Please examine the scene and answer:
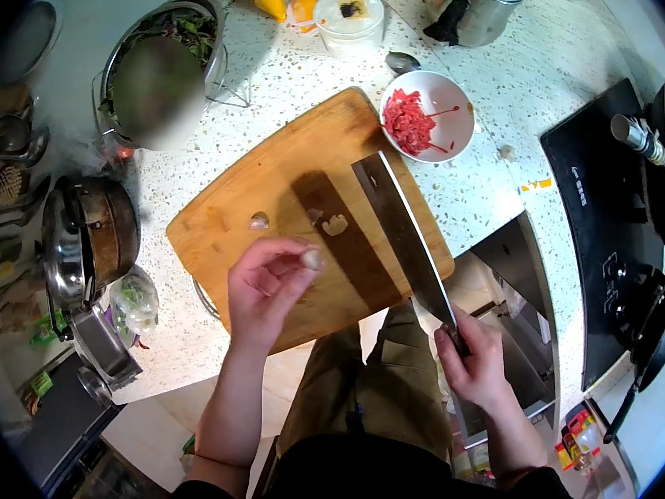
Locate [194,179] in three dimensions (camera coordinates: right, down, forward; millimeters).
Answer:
(-232, -115, 373)

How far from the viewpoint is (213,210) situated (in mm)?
364

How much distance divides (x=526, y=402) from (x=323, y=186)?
0.981 meters

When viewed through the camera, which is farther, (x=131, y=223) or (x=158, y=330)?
(x=158, y=330)

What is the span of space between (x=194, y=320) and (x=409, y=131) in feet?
1.673

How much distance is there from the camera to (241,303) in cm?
23.4

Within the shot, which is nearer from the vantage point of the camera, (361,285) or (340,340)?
(361,285)

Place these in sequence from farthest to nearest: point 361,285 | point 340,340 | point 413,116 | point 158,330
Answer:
point 340,340 > point 158,330 > point 361,285 > point 413,116

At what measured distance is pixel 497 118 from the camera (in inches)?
11.00

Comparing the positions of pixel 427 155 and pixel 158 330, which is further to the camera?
pixel 158 330

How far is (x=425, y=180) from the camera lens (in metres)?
0.325

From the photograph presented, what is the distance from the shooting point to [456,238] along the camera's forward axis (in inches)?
13.39

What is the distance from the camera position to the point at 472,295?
3.783ft

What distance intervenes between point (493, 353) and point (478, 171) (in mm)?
243

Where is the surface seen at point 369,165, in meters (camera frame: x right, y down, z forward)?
(0.047, -0.107, 0.313)

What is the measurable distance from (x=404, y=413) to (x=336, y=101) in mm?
567

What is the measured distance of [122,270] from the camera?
399mm

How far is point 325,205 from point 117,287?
1.553ft

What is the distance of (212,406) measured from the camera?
10.02 inches

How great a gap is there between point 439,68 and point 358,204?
0.236 metres

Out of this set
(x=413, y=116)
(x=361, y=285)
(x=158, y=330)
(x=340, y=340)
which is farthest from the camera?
(x=340, y=340)

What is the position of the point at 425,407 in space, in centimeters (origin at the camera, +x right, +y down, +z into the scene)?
(19.1, 33.5, 43.9)

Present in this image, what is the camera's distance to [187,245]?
389 mm
